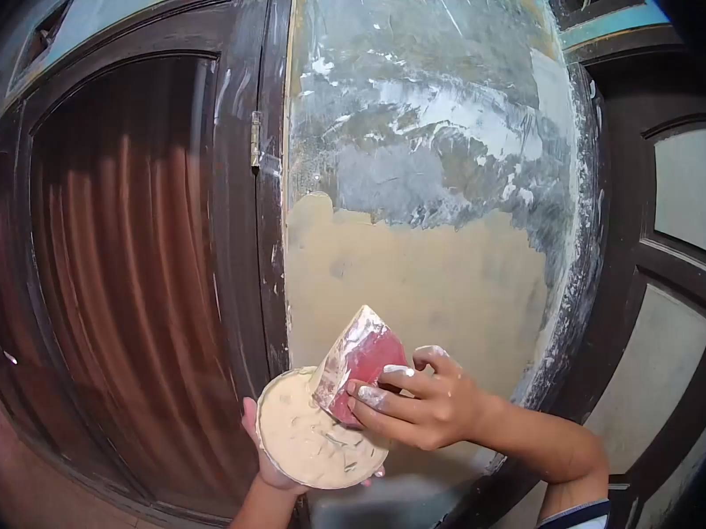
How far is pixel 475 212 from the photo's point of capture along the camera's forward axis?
40.2 centimetres

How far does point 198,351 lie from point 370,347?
1.978 ft

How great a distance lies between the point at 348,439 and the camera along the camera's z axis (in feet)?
0.83

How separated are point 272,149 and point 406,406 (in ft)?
1.15

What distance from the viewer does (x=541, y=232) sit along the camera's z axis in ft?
1.41

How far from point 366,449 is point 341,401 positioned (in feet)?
0.22

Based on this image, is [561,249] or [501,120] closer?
[501,120]

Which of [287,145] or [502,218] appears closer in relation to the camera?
[287,145]

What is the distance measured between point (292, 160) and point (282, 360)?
1.052 ft

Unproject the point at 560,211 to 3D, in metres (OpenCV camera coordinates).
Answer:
(0.424, -0.108, 0.423)

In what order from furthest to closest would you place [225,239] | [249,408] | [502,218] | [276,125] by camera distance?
[502,218] → [225,239] → [276,125] → [249,408]

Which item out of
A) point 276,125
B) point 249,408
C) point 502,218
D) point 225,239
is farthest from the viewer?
point 502,218

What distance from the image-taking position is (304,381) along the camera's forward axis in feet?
0.97

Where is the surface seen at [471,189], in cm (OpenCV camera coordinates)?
(19.0, -11.9, 39.2)

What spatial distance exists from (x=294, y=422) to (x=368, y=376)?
95mm

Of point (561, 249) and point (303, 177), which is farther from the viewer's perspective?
point (561, 249)

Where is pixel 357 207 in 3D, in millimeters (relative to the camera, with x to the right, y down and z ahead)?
(7, -81, 379)

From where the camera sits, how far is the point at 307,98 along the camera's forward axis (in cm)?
32.6

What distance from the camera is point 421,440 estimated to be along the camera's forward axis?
185mm

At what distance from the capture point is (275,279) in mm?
394

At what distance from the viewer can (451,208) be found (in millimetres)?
396

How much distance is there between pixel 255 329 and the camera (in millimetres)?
417

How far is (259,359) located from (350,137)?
0.39 m
